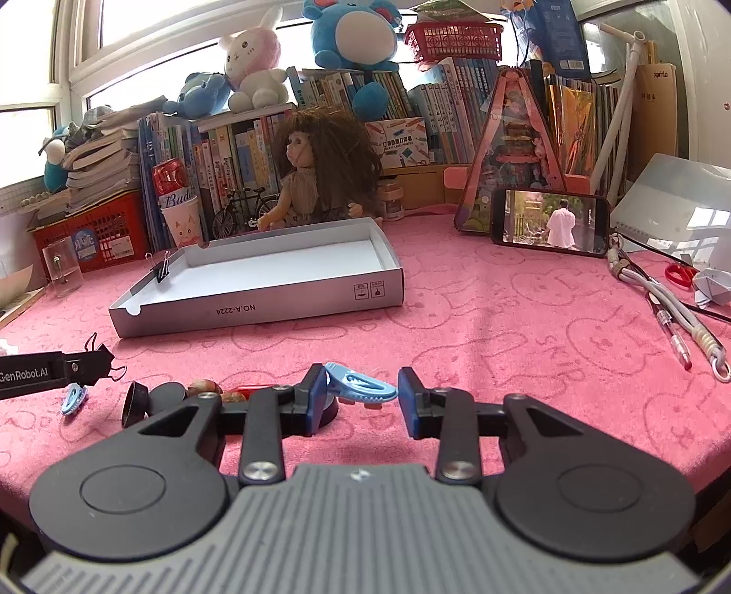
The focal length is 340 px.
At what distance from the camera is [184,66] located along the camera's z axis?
0.667 metres

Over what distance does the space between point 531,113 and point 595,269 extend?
219 millimetres

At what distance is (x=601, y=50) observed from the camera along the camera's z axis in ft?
1.801

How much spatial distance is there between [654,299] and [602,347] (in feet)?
0.359

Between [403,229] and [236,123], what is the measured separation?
0.402 metres

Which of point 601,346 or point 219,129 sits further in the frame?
point 219,129

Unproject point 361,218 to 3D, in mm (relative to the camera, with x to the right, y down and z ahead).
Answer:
(0, -106, 490)

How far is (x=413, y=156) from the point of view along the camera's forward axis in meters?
0.610

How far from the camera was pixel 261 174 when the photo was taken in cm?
64.5

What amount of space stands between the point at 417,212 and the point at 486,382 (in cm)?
47.5

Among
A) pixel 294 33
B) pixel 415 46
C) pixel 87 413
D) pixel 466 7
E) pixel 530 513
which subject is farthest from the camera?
pixel 294 33

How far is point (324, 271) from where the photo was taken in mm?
397

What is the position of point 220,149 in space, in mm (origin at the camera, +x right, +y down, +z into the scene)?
(-284, -287, 607)

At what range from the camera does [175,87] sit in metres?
0.686

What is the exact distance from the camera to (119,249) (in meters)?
0.606

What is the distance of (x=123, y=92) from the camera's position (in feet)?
2.209

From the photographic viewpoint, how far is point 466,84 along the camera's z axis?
576 millimetres

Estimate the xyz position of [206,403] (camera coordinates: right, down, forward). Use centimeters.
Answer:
(-4.2, 3.0, 8.2)

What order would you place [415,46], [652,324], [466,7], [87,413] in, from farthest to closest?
[415,46]
[466,7]
[652,324]
[87,413]

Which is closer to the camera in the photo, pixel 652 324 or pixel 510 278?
pixel 652 324

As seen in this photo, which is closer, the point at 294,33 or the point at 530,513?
the point at 530,513

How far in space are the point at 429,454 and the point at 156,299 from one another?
362mm

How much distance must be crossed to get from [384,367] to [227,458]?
118mm
